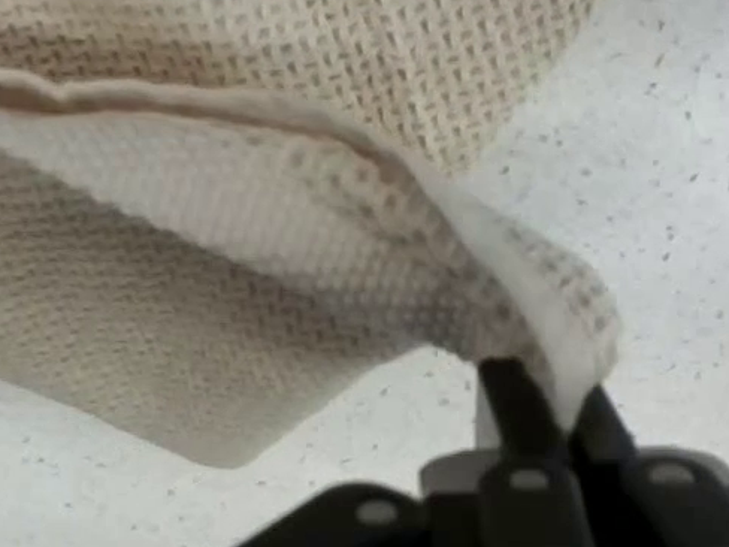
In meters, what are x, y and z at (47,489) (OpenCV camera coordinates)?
(-0.104, 0.071, 0.351)

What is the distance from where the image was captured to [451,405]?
33.5cm

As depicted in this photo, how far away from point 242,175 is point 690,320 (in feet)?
0.52

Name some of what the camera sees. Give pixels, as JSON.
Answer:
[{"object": "cloth", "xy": [76, 180]}]

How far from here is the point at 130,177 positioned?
0.725 ft

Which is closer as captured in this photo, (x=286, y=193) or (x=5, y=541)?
(x=286, y=193)

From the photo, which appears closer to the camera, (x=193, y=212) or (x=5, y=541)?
(x=193, y=212)

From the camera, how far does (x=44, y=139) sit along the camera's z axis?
0.732ft

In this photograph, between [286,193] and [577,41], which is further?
[577,41]

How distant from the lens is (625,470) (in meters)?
0.13

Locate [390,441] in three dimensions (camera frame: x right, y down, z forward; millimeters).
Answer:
(8, 53, 343)

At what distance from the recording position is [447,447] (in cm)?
34.5

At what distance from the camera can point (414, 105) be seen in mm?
255

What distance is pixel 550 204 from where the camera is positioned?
291mm

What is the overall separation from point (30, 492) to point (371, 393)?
0.12m

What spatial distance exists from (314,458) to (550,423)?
21.4cm

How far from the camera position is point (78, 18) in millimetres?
242

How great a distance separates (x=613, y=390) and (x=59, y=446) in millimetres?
173
